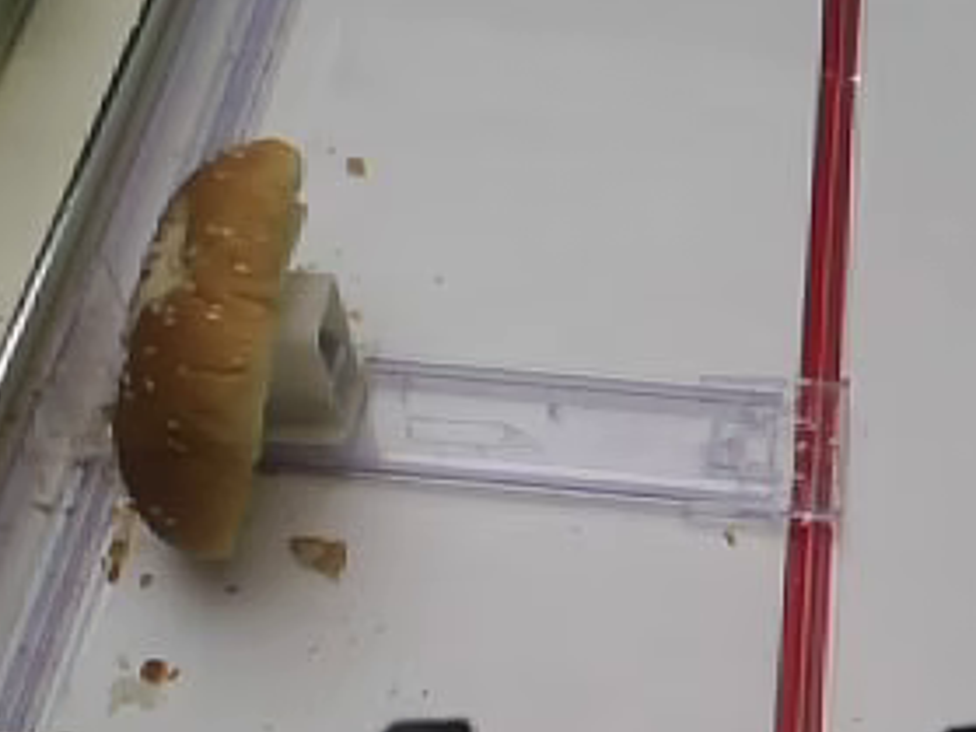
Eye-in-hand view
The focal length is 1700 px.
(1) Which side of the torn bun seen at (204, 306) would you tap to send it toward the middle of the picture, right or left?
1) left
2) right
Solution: 1
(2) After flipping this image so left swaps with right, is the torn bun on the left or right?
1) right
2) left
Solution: 1
